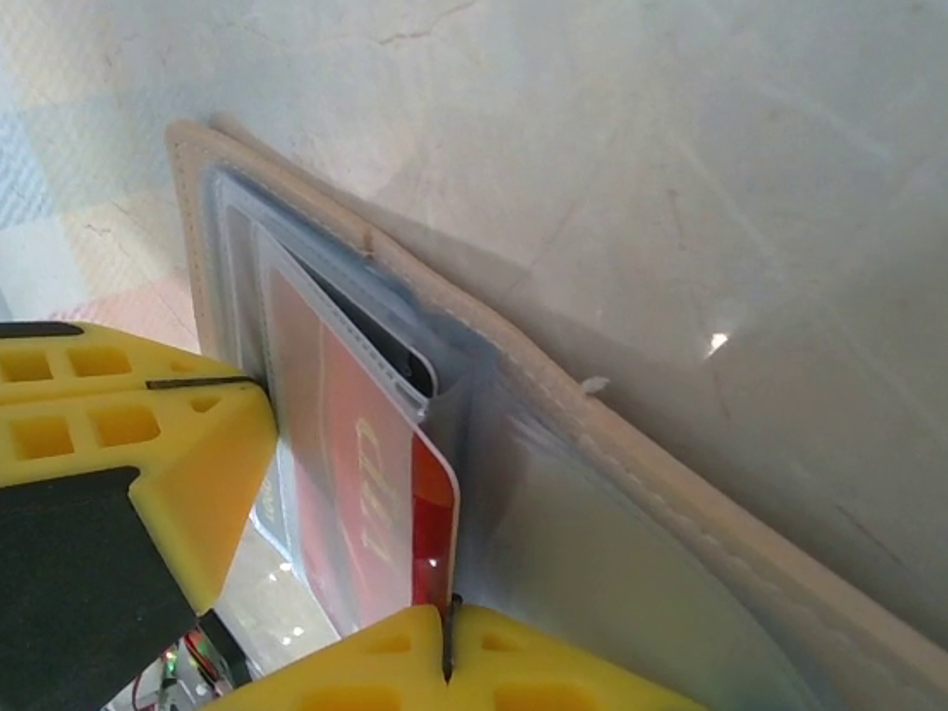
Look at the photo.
I want to know the distance between the gripper fingertips and the red credit card seen at (378, 495).
(A) 4 cm (B) 2 cm (C) 12 cm (D) 7 cm
B
Left or right of the claw is the tan cover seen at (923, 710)?
(A) right (B) left
A
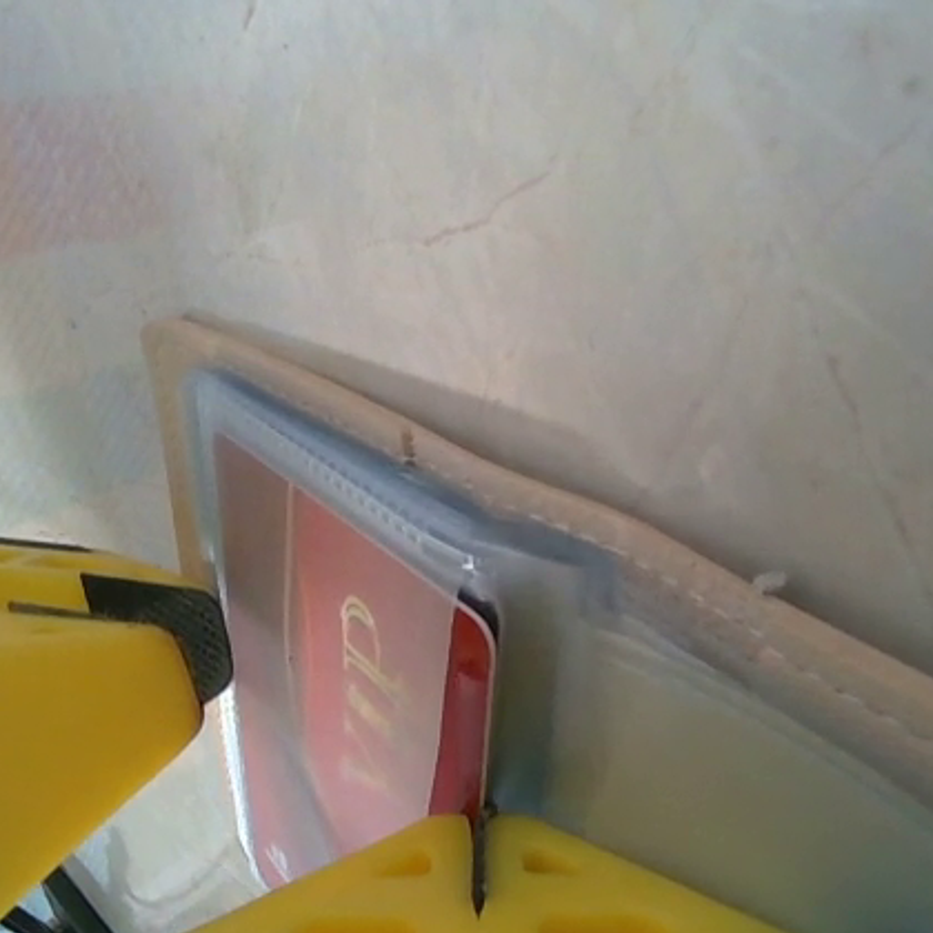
I want to know the distance between the gripper fingertips and the red credit card. A rough figure will do.
3 cm
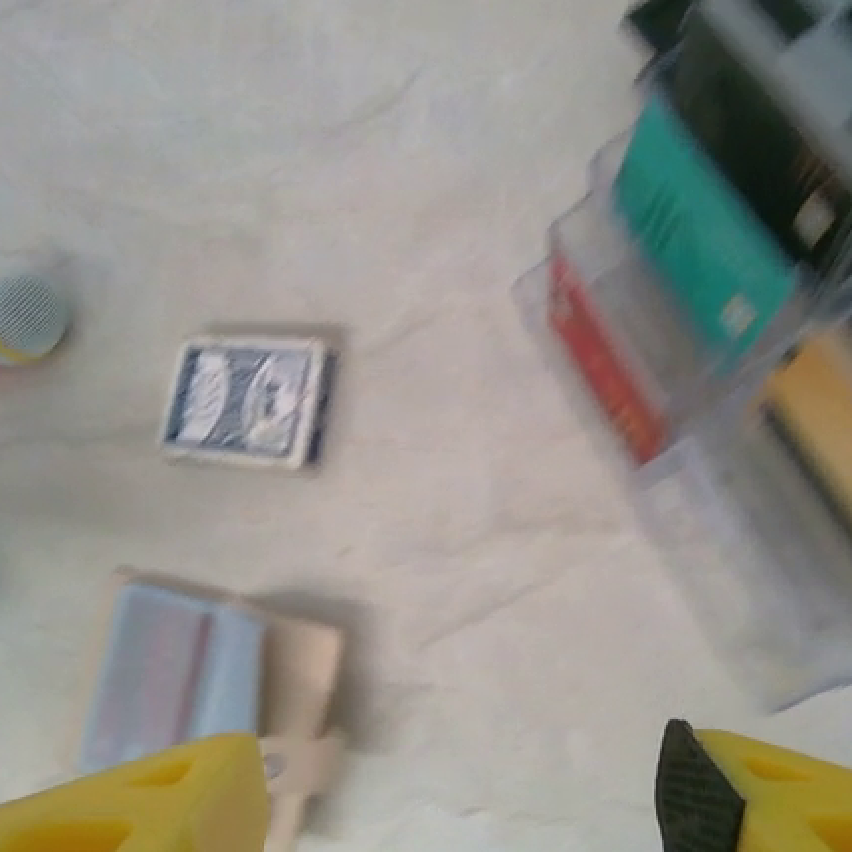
I want to know the distance between the gripper fingertips and the pink toy microphone.
(A) 12 cm (B) 23 cm (C) 44 cm
C
